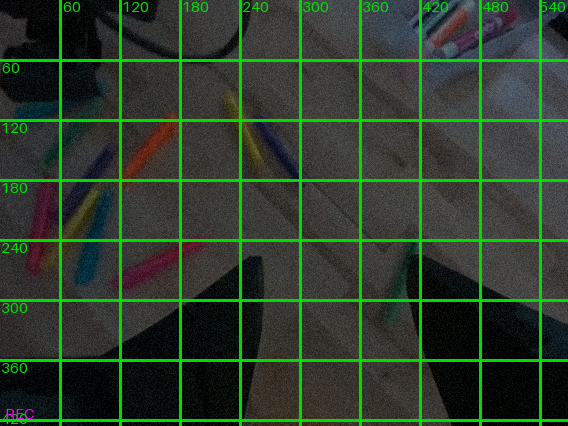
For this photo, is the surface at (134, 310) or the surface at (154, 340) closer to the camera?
The surface at (154, 340).
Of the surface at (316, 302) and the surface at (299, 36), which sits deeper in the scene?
The surface at (299, 36).
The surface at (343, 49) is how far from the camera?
Roughly 42.2 centimetres.
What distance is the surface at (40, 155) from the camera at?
Roughly 37.2 centimetres.
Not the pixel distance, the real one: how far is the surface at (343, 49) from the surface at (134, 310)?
Roughly 33.9 centimetres.
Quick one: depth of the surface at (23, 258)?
Roughly 34.5 centimetres.
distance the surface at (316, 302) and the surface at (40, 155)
Roughly 29.0 centimetres.
